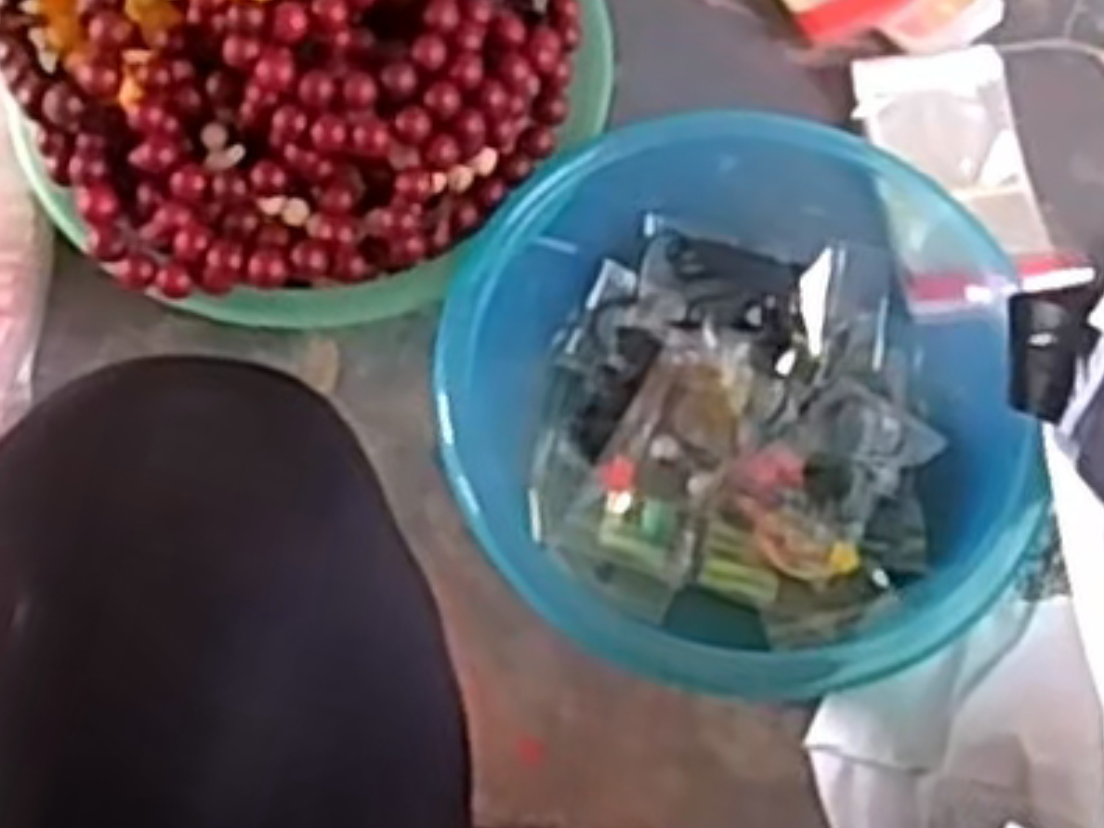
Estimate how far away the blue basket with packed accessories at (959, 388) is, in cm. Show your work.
Edge pixels: (435, 430), (1038, 430)
True size ≈ 23.3 cm
Size in pixels = 1038 − 435 = 603 px
Focal length ≈ 1850 px
Depth = focal length × true size / size in pixels = 1850 × 23.3 / 603 = 71.5 cm
